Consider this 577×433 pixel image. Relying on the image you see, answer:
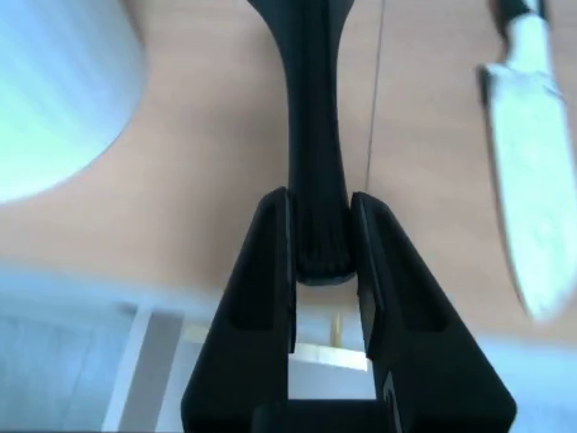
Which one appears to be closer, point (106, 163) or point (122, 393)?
point (106, 163)

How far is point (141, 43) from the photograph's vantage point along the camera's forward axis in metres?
0.31

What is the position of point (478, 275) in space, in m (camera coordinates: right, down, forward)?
(0.106, 0.033, 0.229)

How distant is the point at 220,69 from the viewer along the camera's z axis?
1.000 ft

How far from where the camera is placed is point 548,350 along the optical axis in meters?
0.21

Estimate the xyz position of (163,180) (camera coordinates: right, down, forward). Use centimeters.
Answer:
(-7.8, -2.2, 25.8)

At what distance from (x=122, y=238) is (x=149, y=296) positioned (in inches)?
1.56

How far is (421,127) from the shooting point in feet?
0.89

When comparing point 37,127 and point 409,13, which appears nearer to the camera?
point 37,127

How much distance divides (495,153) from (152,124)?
0.735 feet

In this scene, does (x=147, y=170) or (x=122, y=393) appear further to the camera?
(x=122, y=393)

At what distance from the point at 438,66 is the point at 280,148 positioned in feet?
0.44

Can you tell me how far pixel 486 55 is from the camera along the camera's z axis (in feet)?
0.99

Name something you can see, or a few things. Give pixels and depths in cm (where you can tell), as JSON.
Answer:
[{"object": "white-bladed knife", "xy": [534, 205], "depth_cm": 24.0}, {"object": "black utensil handle", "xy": [313, 115]}, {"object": "white knife", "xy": [534, 179], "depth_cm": 24.8}]

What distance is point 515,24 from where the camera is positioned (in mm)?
287

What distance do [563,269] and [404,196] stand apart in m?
0.09

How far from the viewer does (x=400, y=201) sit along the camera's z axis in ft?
0.81

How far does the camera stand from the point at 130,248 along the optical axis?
0.24 metres
